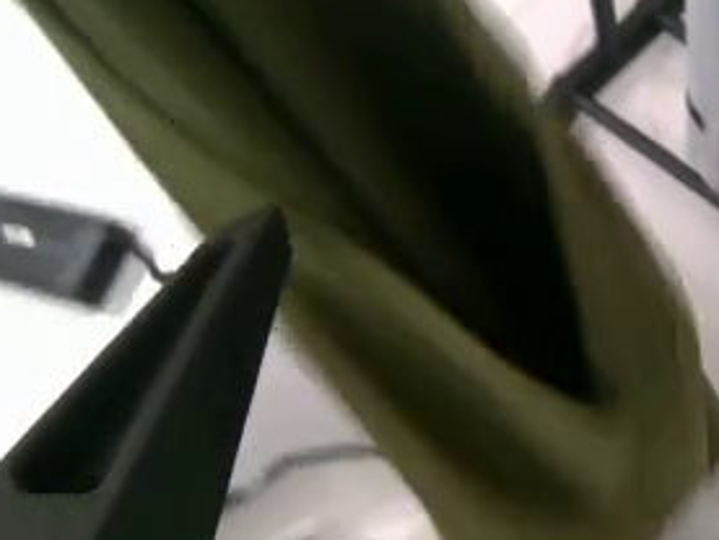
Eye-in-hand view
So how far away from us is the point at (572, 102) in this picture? About 907 mm from the camera.
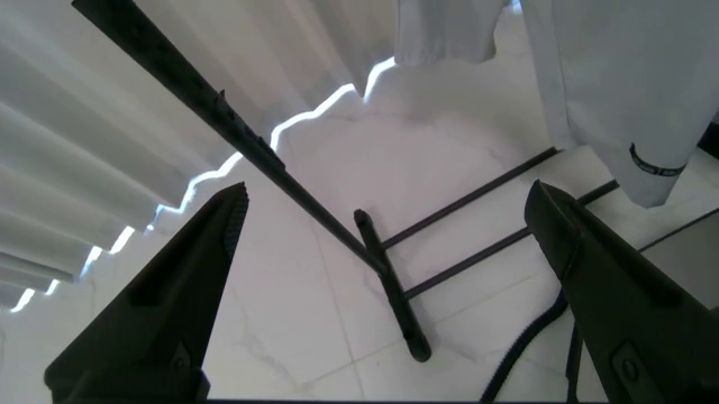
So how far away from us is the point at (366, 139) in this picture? About 1093 mm from the camera.
